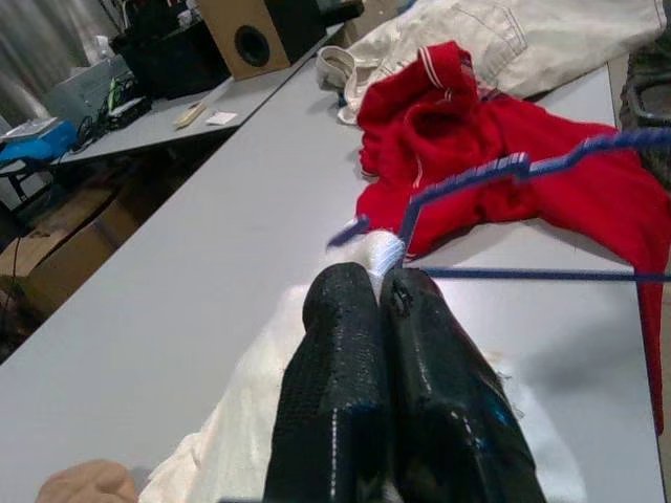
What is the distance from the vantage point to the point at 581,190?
387 mm

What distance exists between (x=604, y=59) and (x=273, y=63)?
841 millimetres

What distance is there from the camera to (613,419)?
26.5cm

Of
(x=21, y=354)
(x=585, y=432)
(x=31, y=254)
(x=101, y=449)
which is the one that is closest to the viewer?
(x=585, y=432)

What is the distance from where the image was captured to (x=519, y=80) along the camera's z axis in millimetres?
575

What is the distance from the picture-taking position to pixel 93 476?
316mm

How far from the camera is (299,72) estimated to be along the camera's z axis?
107.3 centimetres

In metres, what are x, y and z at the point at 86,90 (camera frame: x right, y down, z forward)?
(-0.803, -0.518, 1.353)

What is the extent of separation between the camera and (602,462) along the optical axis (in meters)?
0.25

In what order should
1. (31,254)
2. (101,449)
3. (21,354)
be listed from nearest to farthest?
1. (101,449)
2. (21,354)
3. (31,254)

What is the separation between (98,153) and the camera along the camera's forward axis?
3.836ft

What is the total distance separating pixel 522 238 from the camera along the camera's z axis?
402 mm

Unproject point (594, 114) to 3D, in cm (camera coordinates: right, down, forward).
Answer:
(31.7, -16.9, 51.8)

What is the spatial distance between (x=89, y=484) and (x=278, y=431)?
33.4 cm

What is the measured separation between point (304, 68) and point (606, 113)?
2.541 ft

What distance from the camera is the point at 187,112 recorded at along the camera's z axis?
43.10 inches

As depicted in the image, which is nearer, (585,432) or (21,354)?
(585,432)

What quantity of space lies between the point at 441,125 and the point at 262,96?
610mm

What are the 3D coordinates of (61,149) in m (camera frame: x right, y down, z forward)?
(-0.837, -0.312, 1.282)

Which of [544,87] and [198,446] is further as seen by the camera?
[544,87]

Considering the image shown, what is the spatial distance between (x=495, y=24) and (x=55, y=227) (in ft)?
4.21

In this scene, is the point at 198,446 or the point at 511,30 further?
the point at 511,30
